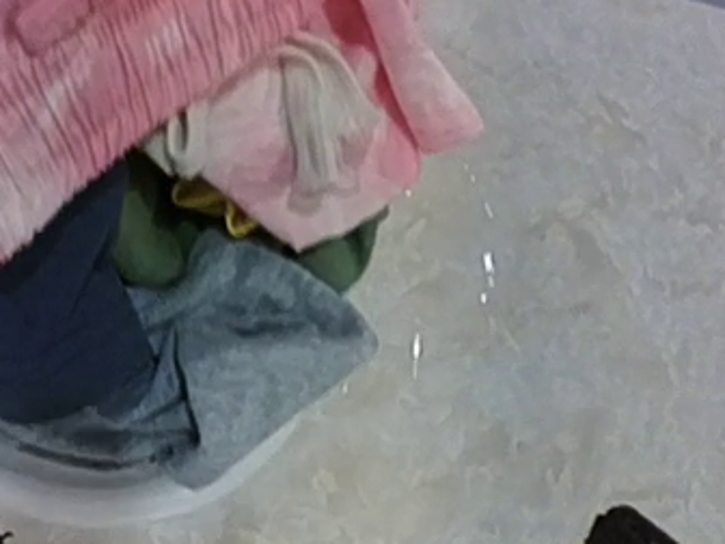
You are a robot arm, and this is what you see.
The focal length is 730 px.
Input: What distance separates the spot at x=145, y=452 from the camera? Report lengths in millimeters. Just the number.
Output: 249
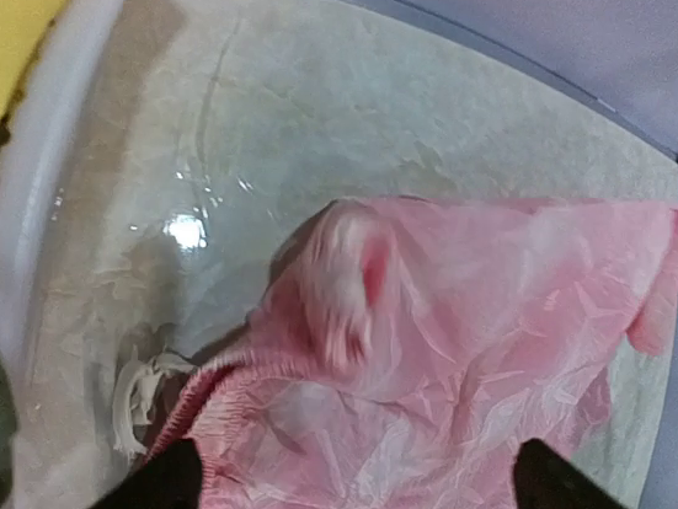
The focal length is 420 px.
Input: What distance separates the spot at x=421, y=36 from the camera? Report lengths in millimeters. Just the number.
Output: 307
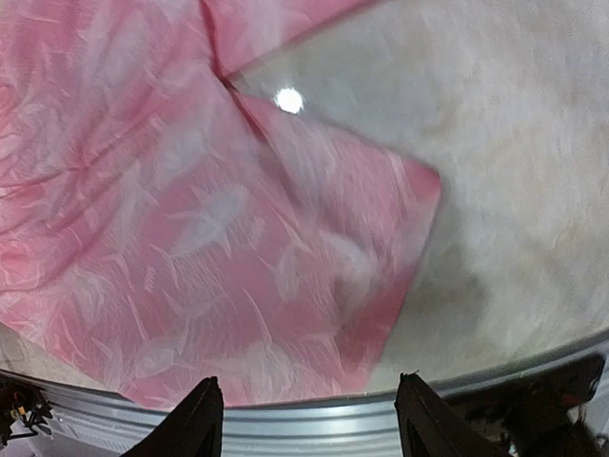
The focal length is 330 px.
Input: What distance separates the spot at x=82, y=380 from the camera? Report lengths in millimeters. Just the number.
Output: 329
